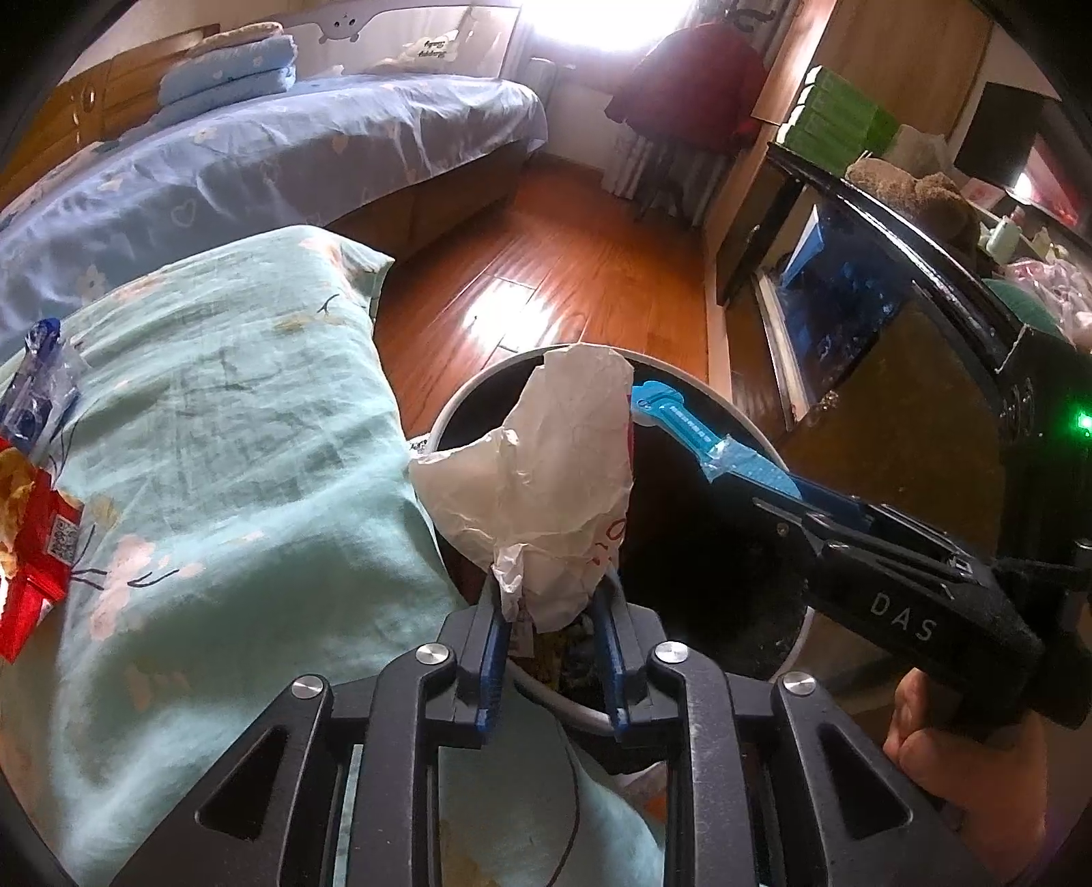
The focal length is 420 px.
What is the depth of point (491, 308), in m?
0.991
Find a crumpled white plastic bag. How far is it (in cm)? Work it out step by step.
Location: (540, 485)
Edges: (467, 558), (630, 431)
Size in the image = sqrt((630 - 467)^2 + (558 - 431)^2) = 207 px
Physical size ≈ 5.1 cm
Depth = focal length * physical size / size in the image = 420 * 5.1 / 207 = 10.3 cm
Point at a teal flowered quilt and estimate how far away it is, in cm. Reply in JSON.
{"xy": [226, 424], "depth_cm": 12.6}
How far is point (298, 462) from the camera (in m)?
0.125
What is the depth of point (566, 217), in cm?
145.8
